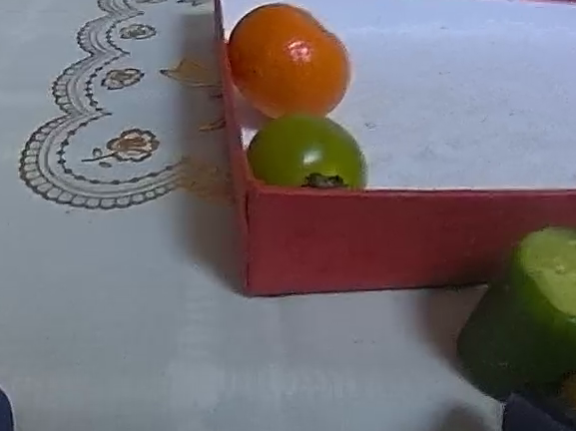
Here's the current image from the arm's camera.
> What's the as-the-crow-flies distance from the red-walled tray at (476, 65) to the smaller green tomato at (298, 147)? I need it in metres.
0.151 metres
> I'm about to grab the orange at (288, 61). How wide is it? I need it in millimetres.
44 millimetres
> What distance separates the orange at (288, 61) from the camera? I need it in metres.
0.242 metres
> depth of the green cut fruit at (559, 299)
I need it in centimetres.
15.0 centimetres
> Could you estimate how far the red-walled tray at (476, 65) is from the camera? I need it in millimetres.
312 millimetres
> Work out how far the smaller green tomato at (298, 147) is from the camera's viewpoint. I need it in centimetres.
19.5 centimetres
